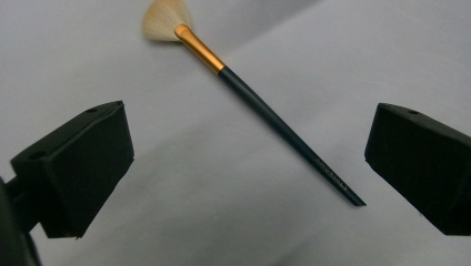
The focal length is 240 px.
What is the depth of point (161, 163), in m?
0.13
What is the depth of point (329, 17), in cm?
14.9
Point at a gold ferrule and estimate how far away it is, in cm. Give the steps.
Location: (183, 32)
Endpoints: (177, 26), (220, 70)
Size in the image = √((220 − 177)² + (70 − 26)²) = 62 px
True size ≈ 3.6 cm
Depth = focal length × true size / size in the image = 240 × 3.6 / 62 = 13.9 cm
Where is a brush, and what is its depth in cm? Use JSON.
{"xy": [166, 21], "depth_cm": 13.9}
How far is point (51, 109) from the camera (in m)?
0.13
